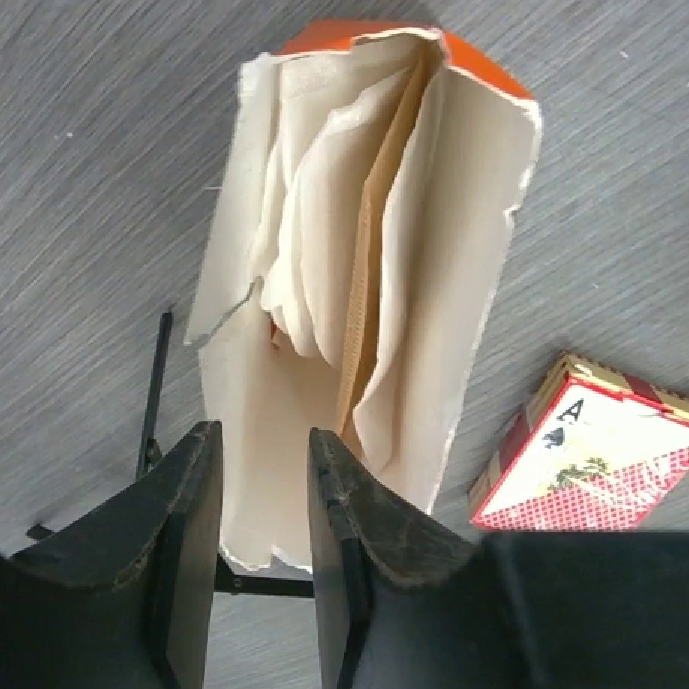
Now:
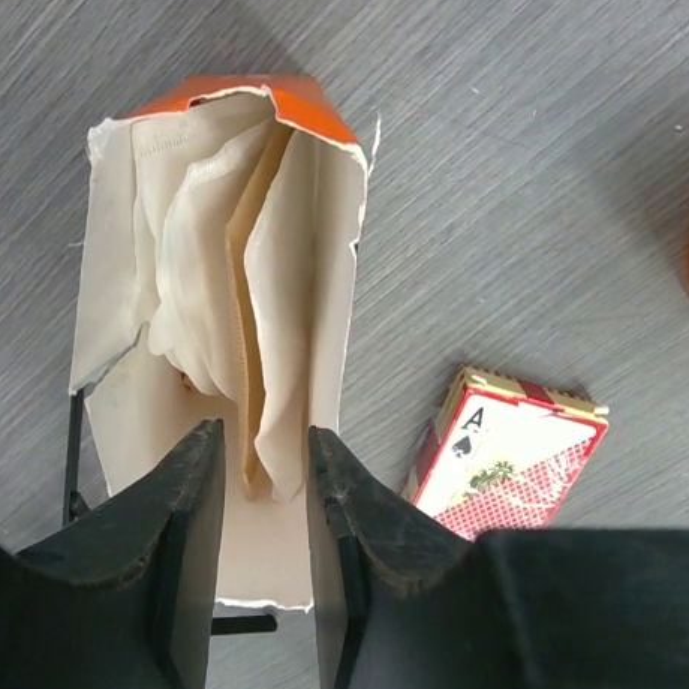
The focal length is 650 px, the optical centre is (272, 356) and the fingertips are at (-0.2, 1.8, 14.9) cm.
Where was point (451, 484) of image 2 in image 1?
[536, 475]
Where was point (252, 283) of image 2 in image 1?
[384, 245]
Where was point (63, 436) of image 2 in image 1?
[144, 382]
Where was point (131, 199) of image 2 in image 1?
[268, 143]
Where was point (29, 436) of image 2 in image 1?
[110, 379]
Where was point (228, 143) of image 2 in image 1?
[363, 92]
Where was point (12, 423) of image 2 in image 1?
[95, 364]
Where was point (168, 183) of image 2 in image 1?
[305, 130]
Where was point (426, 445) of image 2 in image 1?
[513, 432]
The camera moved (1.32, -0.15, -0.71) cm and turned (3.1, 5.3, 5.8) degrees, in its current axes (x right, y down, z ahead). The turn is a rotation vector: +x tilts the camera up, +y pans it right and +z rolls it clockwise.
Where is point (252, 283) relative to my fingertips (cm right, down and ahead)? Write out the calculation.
Match in image 1: (384, 245)
Lens distortion: small
With the camera's turn undone = (384, 245) rotated by (-3.1, -5.3, -5.8) degrees = (313, 274)
Shift in x = 313 - 252 = 61 px
Pixels from centre = 313 - 272 = 41 px
Depth = (focal length · move right - pixels from centre · move ahead) / shift = (650 · 1.32 - 41 · (-0.71)) / 61 = (858 - (-29.11)) / 61 = 887.11 / 61 = 14.5 cm
Right of the camera = (x - centre x) · depth / focal length = (252 - 272) · 14.5 / 650 = -0.4 cm
Down from the camera = (y - centre y) · depth / focal length = (283 - 356) · 14.5 / 650 = -1.6 cm
From the fingertips = (right, down, depth) - fingertips = (-0.4, -1.6, 14.5) - (-0.2, 1.8, 14.9) = (-0.2, -3.4, -0.4) cm
If I closed now, would that point be between the fingertips? no
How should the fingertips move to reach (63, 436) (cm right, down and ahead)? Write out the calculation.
Match in image 1: (144, 382)
Lens distortion: small
With the camera's turn undone = (144, 382) rotated by (-3.1, -5.3, -5.8) degrees = (85, 435)
Shift in x = 85 - 63 = 22 px
Pixels from centre = 85 - 272 = -187 px
Depth = (focal length · move right - pixels from centre · move ahead) / shift = (650 · 1.32 - (-187) · (-0.71)) / 22 = (858 - 132.77) / 22 = 725.23 / 22 = 33.0 cm
Right of the camera = (x - centre x) · depth / focal length = (63 - 272) · 33.0 / 650 = -10.6 cm
Down from the camera = (y - centre y) · depth / focal length = (436 - 356) · 33.0 / 650 = 4.1 cm
From the fingertips = (right, down, depth) - fingertips = (-10.6, 4.1, 33.0) - (-0.2, 1.8, 14.9) = (-10.4, 2.3, 18.1) cm
If I closed now, would that point be between the fingertips? no
